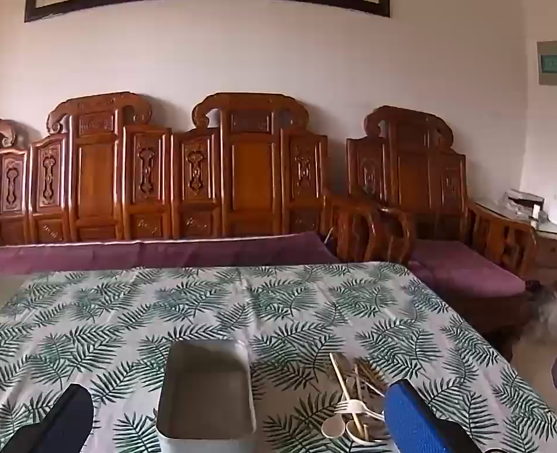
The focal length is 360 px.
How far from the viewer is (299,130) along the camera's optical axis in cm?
161.6

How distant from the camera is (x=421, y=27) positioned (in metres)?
1.628

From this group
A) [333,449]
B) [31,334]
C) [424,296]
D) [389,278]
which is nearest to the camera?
[333,449]

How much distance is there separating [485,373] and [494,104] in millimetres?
1845

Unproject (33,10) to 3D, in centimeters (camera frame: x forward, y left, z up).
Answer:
(125.6, 114.9, 116.1)

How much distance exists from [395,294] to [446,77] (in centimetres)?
146.5

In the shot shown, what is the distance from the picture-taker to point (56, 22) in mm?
1322

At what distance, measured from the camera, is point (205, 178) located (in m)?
1.564

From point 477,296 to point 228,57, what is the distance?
1.444 m

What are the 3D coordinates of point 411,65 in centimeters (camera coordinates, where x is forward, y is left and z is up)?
(167.5, -70.5, 85.8)

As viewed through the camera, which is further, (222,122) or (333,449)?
(222,122)

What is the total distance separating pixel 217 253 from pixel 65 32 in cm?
132.5

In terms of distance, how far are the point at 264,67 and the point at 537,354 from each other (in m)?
1.943

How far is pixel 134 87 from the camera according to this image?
1.491 meters

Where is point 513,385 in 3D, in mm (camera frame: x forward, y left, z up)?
(522, -454, -271)

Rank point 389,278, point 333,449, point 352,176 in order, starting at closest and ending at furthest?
point 333,449, point 389,278, point 352,176

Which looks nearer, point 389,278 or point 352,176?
point 389,278

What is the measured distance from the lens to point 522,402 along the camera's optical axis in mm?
473

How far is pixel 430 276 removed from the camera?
1.209 metres

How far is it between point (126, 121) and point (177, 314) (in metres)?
1.127

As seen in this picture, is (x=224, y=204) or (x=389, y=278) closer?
(x=389, y=278)

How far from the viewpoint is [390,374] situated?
0.563m

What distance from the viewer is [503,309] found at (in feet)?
4.043
